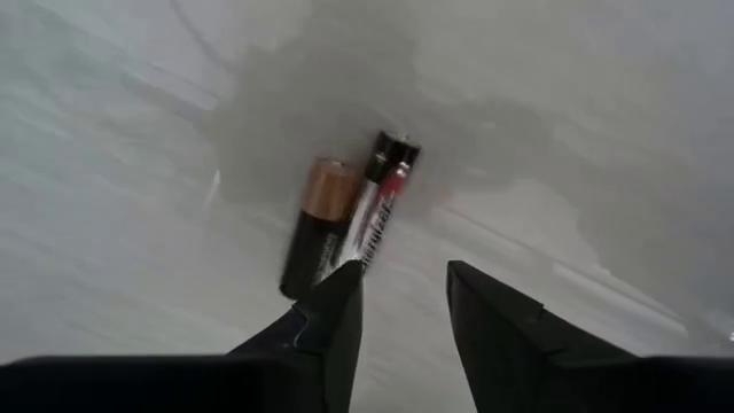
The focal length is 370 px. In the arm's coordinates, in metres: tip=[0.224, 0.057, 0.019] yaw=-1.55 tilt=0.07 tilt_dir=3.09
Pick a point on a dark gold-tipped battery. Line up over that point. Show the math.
Dark gold-tipped battery: pixel (333, 177)
Spot straight below the gripper: (400, 225)
Gap right in the picture ≈ -0.023 m
Gap up in the picture ≈ 0.021 m
Picture right, in the arm's axes = (cos(yaw), sin(yaw)) = (cos(-1.55), sin(-1.55)) = (0.021, -1.000)
Picture up, in the arm's axes = (-sin(yaw), cos(yaw)) = (1.000, 0.021)
Move = gap right · picture right + gap up · picture up = -0.023 · (0.021, -1.000) + 0.021 · (1.000, 0.021) = (0.021, 0.023) m
Target = tip + move = (0.224, 0.057) + (0.021, 0.023) = (0.245, 0.080) m
Length of the move = √(0.021² + 0.023²) = 0.031 m
Lined up to begin with (within 0.02 m)? 0.031 ≥ 0.02, so no
